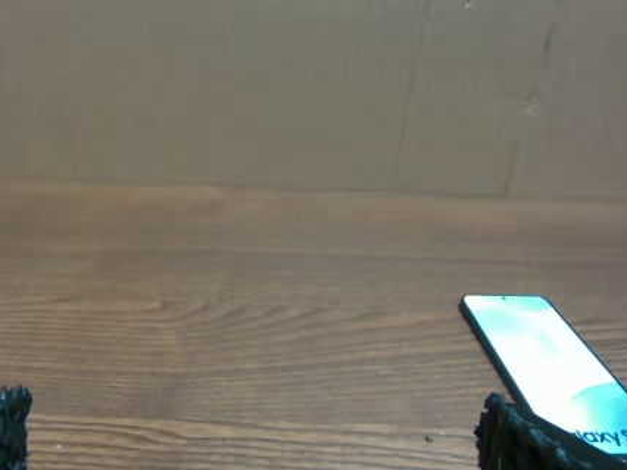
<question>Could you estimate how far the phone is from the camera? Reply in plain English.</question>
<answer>33.0 cm.</answer>
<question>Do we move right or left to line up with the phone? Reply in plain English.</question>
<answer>I'd say right.</answer>
